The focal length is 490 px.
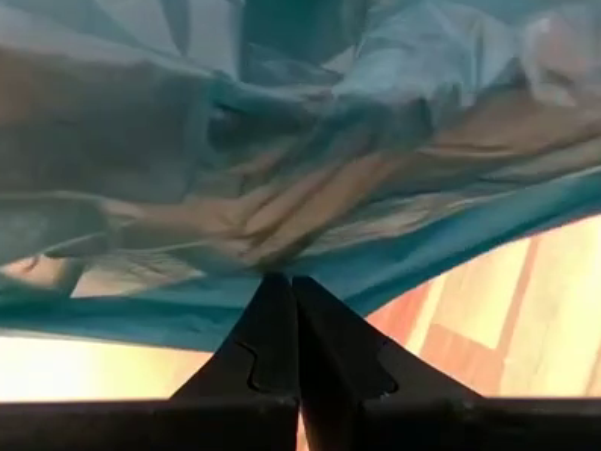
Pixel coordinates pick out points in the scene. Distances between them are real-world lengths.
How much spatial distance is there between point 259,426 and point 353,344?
1.56 inches

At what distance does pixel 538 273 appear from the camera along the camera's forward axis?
0.328 metres

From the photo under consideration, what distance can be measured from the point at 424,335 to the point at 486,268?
5.9 centimetres

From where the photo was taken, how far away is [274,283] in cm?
9.9

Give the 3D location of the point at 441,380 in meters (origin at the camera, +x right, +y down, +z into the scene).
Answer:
(0.018, 0.020, 0.065)

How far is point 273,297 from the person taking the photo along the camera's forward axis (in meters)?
0.091

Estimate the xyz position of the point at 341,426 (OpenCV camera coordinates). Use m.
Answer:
(0.005, 0.027, 0.068)

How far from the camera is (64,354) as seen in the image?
9.87 inches

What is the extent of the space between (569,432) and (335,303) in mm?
53

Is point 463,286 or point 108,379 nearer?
point 108,379

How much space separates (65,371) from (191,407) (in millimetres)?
254

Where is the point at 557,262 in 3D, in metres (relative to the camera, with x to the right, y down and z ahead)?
(0.164, 0.024, 0.332)

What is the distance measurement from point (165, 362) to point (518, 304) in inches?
8.58

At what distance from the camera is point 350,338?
75mm

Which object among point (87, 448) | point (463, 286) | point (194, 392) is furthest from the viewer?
point (463, 286)

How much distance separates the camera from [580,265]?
336 millimetres

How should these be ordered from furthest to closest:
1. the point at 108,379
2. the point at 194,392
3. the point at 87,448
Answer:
the point at 108,379
the point at 194,392
the point at 87,448

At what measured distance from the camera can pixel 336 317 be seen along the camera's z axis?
8.3cm

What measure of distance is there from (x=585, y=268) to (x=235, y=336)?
1.067ft

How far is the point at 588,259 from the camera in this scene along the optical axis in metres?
0.337

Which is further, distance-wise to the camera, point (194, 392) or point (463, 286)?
point (463, 286)

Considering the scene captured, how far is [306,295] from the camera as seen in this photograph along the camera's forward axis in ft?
0.304
